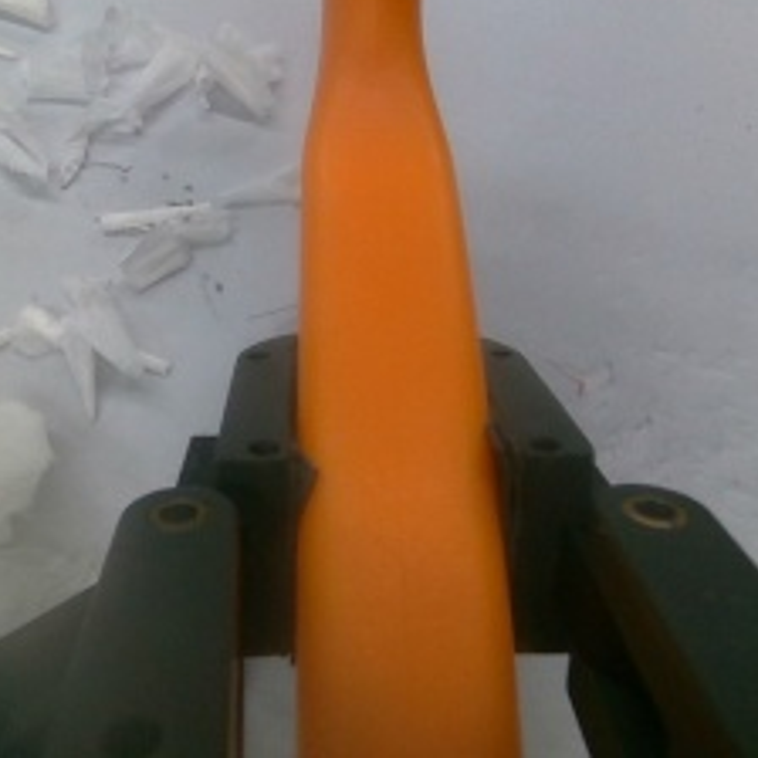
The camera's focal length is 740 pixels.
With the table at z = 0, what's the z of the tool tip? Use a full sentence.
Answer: To bring its tips level with the table, the hand must descend 4.4 cm.
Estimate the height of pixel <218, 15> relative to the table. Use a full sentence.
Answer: Pixel <218, 15> is 0.0 cm above the table.
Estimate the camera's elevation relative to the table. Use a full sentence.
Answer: The lens's height over the table is 14.7 cm.
